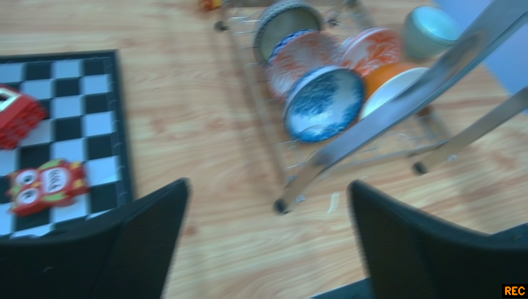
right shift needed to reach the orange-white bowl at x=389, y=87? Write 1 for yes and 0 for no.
1
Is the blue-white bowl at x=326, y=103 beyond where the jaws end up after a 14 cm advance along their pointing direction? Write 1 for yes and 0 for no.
1
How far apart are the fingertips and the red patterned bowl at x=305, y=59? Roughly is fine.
29 cm
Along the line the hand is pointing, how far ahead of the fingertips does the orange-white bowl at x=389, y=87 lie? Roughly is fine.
22 cm
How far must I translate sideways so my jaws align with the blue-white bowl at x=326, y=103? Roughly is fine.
9 cm to the right
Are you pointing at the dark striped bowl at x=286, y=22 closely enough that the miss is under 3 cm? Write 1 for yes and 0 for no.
0
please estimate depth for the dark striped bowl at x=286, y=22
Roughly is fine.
40 cm
